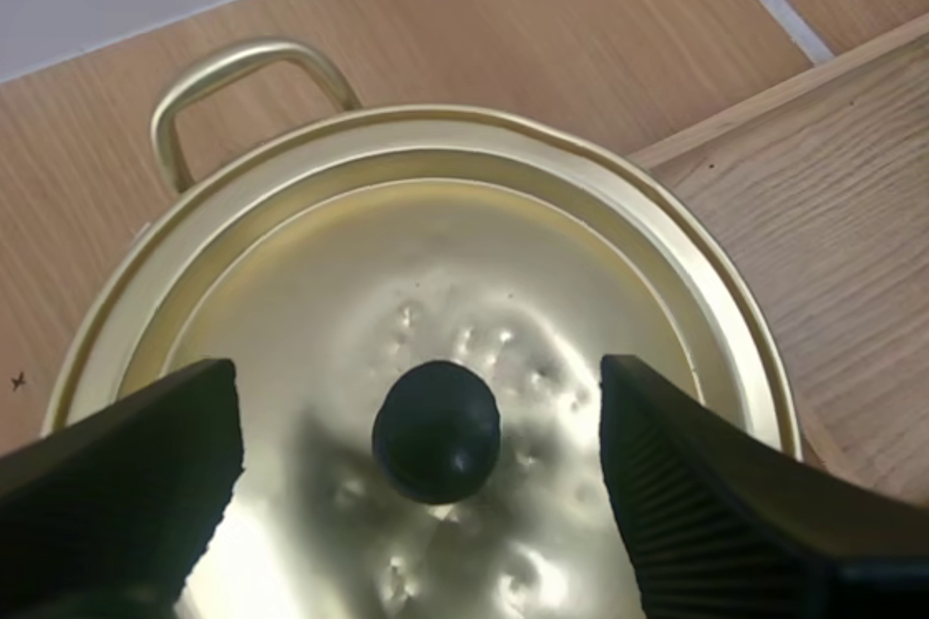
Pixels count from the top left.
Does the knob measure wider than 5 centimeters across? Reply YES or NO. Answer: NO.
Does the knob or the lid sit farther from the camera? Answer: lid
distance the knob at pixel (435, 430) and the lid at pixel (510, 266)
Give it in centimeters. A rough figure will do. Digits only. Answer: 5
